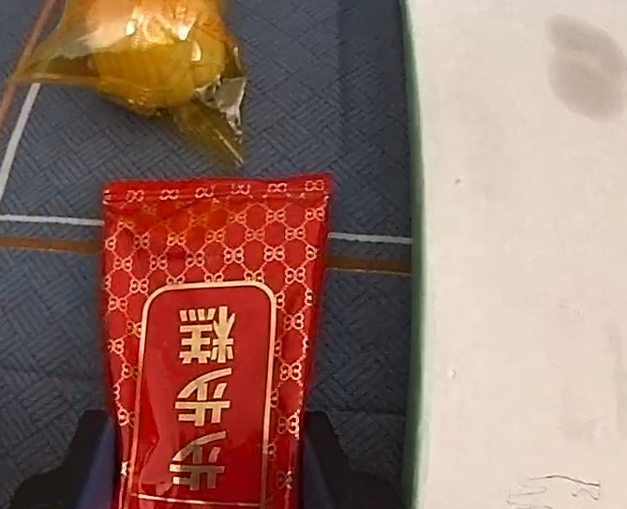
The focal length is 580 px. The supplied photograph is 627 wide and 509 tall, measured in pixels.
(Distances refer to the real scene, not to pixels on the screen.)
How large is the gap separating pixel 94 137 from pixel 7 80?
48 mm

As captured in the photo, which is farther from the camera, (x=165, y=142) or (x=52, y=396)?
(x=165, y=142)

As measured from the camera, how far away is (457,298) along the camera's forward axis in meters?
0.146

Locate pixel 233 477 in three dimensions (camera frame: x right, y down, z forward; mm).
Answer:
(-16, 47, 115)

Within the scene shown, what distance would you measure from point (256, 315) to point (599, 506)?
10.2cm

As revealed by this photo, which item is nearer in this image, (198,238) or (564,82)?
(198,238)

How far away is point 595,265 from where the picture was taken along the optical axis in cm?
15.1

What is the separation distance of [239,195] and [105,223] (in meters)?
0.036

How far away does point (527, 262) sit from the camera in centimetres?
15.0

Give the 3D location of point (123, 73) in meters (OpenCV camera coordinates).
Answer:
(-0.048, -0.048, 0.139)

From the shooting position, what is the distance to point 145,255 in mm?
137

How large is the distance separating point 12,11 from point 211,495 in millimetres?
191

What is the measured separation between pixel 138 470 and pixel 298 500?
3.6 centimetres

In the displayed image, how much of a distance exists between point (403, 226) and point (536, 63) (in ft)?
0.266

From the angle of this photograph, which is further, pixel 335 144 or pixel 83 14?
pixel 335 144

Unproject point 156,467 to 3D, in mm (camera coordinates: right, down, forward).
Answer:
(-33, 47, 116)

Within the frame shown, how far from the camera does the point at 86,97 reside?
0.171 metres

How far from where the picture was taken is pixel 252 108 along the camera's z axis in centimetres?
17.0

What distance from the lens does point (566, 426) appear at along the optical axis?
0.438 ft

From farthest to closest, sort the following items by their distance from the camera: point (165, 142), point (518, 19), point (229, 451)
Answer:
point (518, 19), point (165, 142), point (229, 451)

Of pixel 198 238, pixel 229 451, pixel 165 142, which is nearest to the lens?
pixel 229 451

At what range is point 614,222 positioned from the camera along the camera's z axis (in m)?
0.156

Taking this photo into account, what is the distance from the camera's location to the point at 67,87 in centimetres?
17.3
